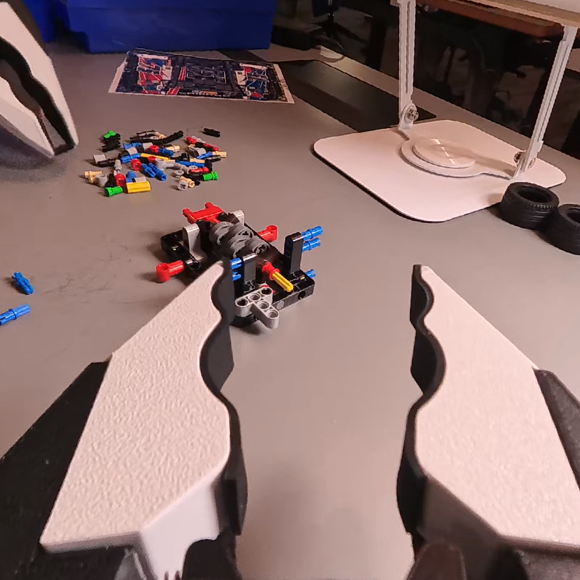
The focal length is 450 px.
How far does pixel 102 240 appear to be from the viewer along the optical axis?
0.994 feet

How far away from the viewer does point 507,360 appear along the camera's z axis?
8.9 centimetres

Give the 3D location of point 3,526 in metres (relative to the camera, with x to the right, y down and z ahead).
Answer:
(-0.039, 0.033, 0.065)

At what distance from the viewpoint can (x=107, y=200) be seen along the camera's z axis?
34.2 cm

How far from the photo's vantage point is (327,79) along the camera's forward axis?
0.639 m

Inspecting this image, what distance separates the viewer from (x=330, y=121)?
50.6 cm

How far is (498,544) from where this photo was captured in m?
0.059

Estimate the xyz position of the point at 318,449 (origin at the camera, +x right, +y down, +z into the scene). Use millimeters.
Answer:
(14, 71, 194)

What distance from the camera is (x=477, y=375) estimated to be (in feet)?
0.281

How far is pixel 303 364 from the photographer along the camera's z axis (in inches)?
9.08

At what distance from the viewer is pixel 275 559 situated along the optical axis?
0.159m

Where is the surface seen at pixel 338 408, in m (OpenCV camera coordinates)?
(0.024, 0.057, 0.211)
